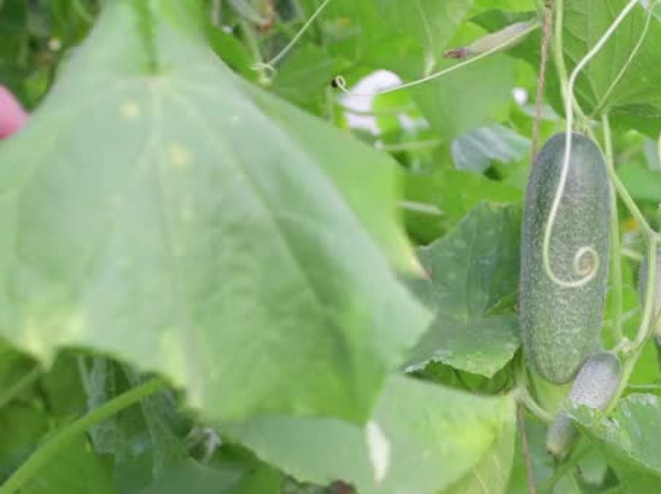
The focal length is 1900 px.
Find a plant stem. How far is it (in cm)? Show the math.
Location: (613, 233)
Edge pixels: (604, 114), (619, 335)
Apparent span = sqrt((619 - 604)^2 + (335 - 114)^2) = 222 px
Real span ≈ 11.0 cm
Depth = focal length * real span / apparent span = 1900 * 11.0 / 222 = 94.1 cm
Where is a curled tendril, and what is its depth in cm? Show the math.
Location: (442, 72)
Edge pixels: (342, 91), (537, 26)
Apparent span = sqrt((537 - 342)^2 + (91 - 26)^2) = 206 px
Real span ≈ 10.6 cm
Depth = focal length * real span / apparent span = 1900 * 10.6 / 206 = 97.8 cm
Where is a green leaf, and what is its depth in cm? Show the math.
Location: (472, 292)
Edge pixels: (455, 367), (489, 204)
Apparent span = sqrt((489 - 455)^2 + (367 - 204)^2) = 167 px
Real span ≈ 8.3 cm
Depth = focal length * real span / apparent span = 1900 * 8.3 / 167 = 94.4 cm
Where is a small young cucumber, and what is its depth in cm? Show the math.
Location: (571, 232)
Edge pixels: (556, 383), (574, 136)
Apparent span = sqrt((574 - 556)^2 + (383 - 136)^2) = 248 px
Real span ≈ 11.3 cm
Depth = focal length * real span / apparent span = 1900 * 11.3 / 248 = 86.6 cm
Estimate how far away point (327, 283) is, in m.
0.648
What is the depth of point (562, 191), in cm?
85.9
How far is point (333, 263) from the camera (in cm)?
64.8
